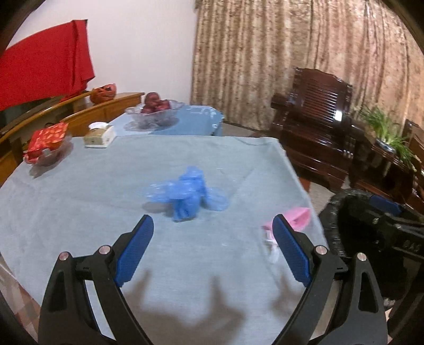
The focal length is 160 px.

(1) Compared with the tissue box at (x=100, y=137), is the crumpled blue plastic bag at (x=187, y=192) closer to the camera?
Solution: Yes.
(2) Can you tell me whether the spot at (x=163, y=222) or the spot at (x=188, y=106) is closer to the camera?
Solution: The spot at (x=163, y=222).
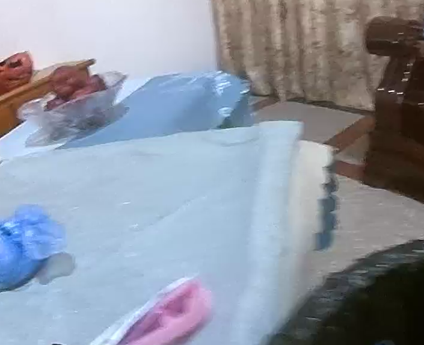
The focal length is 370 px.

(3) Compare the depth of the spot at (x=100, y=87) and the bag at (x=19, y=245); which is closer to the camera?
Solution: The bag at (x=19, y=245).
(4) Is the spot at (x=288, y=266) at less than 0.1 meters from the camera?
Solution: No.
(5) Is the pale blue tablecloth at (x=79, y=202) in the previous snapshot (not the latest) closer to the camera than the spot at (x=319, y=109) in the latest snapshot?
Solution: Yes.
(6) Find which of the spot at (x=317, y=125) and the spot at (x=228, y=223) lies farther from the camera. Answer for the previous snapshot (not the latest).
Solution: The spot at (x=317, y=125).
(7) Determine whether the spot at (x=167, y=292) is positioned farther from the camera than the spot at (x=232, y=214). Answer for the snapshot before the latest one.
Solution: No.
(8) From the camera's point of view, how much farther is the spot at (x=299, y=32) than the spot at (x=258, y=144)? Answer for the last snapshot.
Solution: Approx. 1.705 meters.
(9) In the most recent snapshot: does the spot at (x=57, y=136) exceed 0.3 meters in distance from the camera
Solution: Yes.
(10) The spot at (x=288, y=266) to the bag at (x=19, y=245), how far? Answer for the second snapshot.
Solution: Approx. 0.267 meters.
